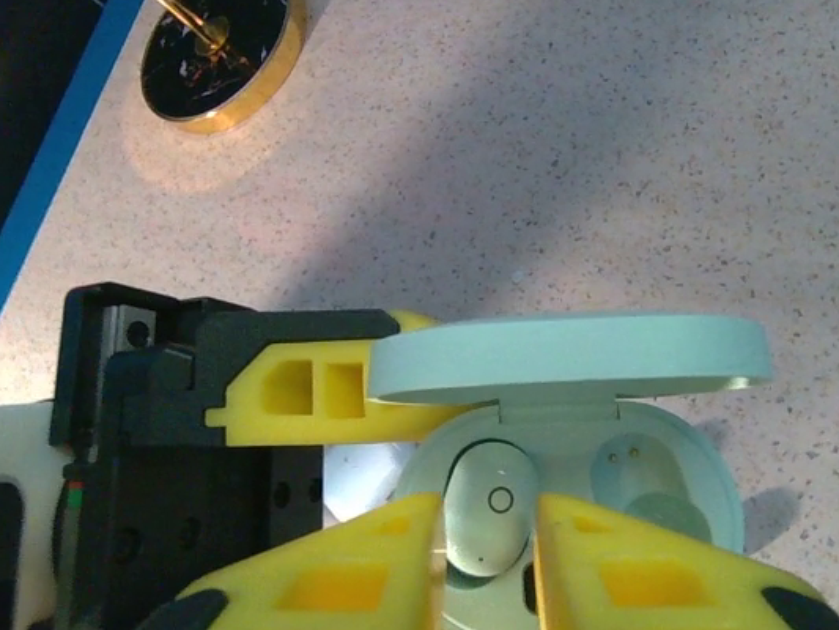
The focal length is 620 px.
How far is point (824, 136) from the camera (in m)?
0.309
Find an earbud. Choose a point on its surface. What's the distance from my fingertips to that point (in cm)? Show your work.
Where the fingertips would meet: at (489, 525), depth ≈ 9.3 cm
Earbud: at (490, 495), depth ≈ 10.3 cm
Forward = object depth - fingertip depth = 10.3 - 9.3 = 1.0 cm
Right of the fingertips ≈ 0.0 cm
Down from the fingertips ≈ -0.1 cm
Total distance = sqrt(forward^2 + right^2 + down^2) = sqrt(1.0^2 + 0.0^2 + (-0.1)^2) = 1.0 cm
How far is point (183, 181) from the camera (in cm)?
48.6
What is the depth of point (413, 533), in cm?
7.6
